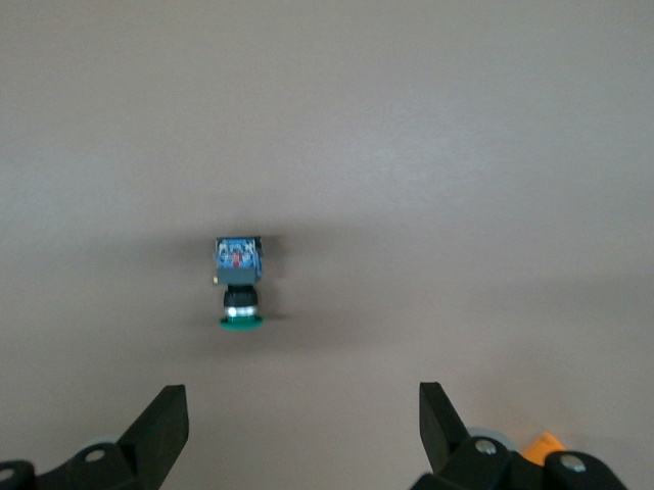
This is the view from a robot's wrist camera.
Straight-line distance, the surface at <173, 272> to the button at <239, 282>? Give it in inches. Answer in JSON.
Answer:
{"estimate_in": 2.8}
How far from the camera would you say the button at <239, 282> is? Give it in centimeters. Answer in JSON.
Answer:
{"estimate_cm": 32.9}
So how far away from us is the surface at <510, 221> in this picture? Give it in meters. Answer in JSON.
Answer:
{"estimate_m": 0.343}
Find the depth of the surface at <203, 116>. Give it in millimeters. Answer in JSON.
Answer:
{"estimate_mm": 336}
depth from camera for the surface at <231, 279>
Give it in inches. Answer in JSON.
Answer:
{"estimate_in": 12.9}
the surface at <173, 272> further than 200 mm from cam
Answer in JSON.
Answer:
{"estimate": true}
